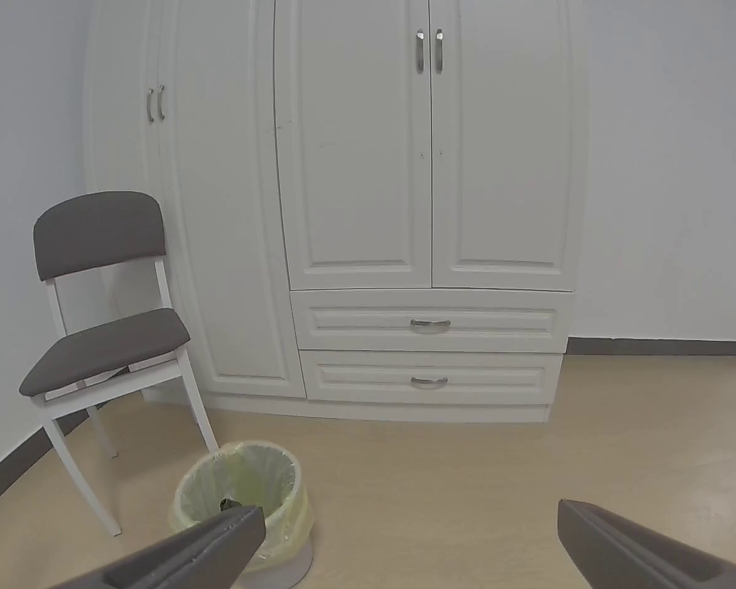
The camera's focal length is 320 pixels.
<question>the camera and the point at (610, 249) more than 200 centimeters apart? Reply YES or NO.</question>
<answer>NO</answer>
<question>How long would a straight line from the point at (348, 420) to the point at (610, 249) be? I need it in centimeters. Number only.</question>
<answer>132.4</answer>
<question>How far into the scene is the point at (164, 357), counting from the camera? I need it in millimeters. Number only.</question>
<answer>638</answer>
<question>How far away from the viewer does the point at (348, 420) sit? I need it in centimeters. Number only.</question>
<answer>102.0</answer>
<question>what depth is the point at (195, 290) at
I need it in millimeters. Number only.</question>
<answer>990</answer>
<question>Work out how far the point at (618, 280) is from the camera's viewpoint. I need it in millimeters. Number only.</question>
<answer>1232</answer>
